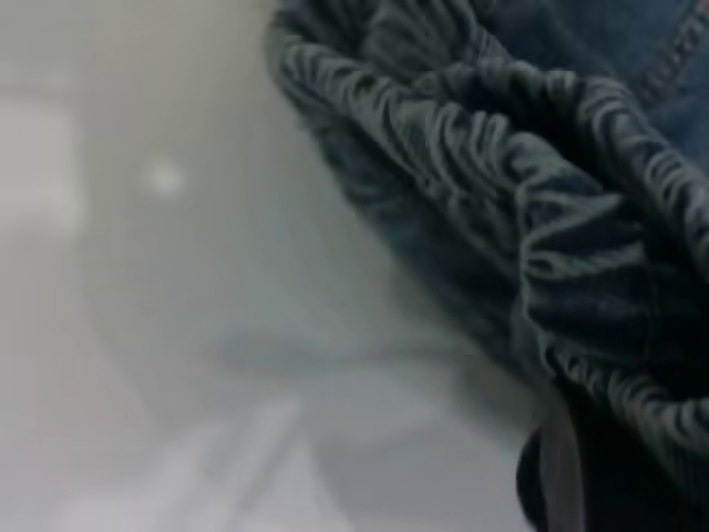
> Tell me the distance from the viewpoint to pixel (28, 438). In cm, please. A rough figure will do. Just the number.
16
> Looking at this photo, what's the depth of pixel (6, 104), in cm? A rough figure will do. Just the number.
15
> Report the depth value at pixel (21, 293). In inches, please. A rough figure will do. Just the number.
6
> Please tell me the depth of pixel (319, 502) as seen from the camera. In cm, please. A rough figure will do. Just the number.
19
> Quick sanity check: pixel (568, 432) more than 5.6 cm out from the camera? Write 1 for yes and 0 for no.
1
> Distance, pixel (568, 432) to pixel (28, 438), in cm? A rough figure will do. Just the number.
13
